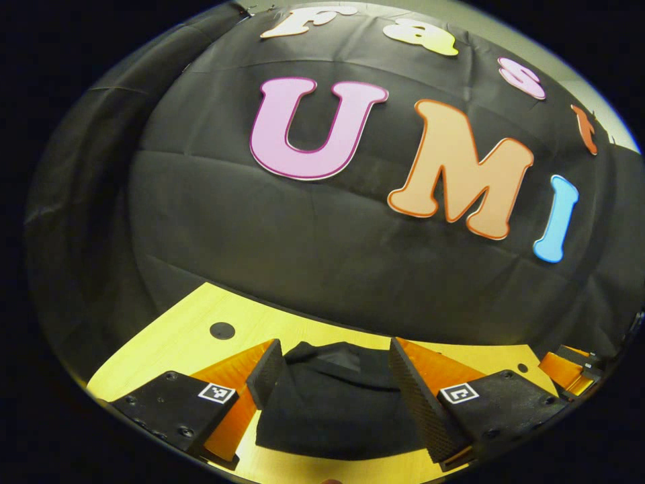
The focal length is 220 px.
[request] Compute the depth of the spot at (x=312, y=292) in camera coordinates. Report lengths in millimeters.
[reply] That's 472 mm.
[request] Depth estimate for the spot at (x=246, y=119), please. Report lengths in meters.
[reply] It's 0.42 m away.
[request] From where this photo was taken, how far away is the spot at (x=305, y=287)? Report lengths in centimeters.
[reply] Estimated at 47 cm.
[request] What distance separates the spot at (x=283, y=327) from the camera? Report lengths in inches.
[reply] The spot at (x=283, y=327) sits about 16 in away.
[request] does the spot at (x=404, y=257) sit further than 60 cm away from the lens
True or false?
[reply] false
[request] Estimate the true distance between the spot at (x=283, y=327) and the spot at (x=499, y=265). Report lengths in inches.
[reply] ~21 in
